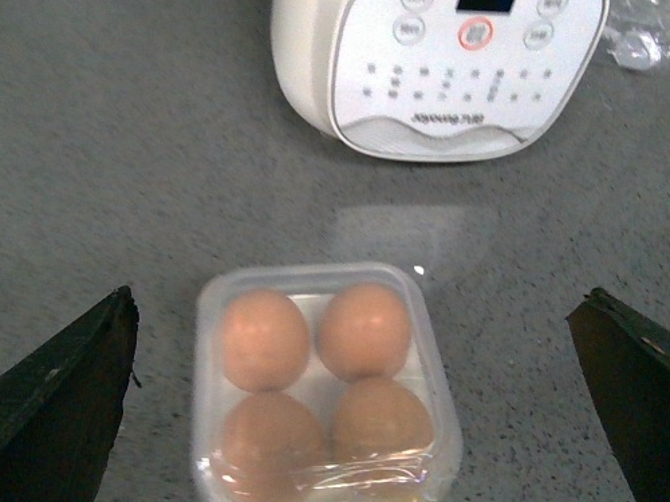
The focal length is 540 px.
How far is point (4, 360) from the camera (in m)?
0.260
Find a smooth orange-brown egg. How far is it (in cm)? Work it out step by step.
Pixel: (365, 328)
Endpoints: (364, 283), (364, 376)
Span in pixels = 376 − 283 = 93 px
Actual span ≈ 3.9 cm
Distance = focal length × actual span / span in pixels = 540 × 3.9 / 93 = 22.6 cm
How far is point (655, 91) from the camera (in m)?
0.471
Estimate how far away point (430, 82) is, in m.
0.305
